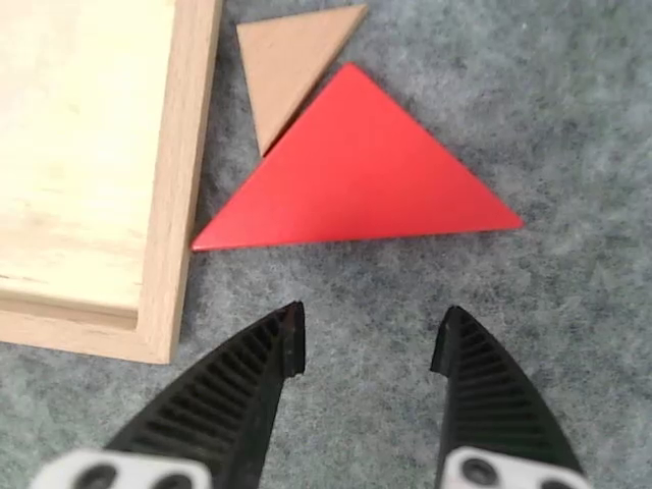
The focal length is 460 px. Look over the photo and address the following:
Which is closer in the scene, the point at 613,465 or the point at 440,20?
the point at 440,20

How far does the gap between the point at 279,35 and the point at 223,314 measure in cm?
8.3

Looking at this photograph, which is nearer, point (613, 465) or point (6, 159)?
point (6, 159)

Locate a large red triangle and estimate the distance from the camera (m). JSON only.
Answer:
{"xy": [357, 173], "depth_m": 0.130}

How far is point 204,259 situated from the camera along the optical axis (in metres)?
0.14

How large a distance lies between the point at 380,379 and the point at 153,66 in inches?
4.57

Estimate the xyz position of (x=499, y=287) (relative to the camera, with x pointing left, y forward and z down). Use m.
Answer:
(-0.052, 0.147, 0.014)

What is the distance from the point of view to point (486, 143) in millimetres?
139

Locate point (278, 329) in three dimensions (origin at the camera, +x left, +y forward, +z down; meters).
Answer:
(0.015, 0.115, 0.021)

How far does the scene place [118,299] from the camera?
0.14 meters

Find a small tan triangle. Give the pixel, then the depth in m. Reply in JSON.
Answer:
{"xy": [290, 61], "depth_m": 0.126}

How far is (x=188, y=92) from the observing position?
124 mm

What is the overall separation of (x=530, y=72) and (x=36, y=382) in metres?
0.18

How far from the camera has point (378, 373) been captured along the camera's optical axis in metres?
0.15

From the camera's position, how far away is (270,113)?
12.8cm

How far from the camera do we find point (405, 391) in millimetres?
152

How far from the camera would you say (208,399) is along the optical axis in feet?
0.30
